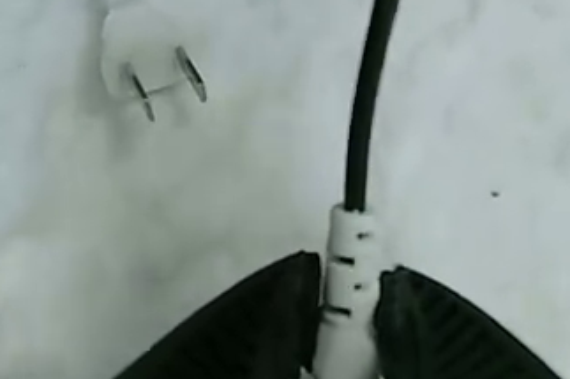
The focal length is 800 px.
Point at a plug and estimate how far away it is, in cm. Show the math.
Location: (147, 62)
Edge pixels: (101, 55), (176, 25)
Apparent span = √((176 - 101)² + (55 - 25)²) = 81 px
Actual span ≈ 1.9 cm
Depth = focal length × actual span / apparent span = 800 × 1.9 / 81 = 18.8 cm
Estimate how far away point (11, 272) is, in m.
0.19
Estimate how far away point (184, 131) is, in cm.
19.9
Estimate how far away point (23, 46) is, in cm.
22.2
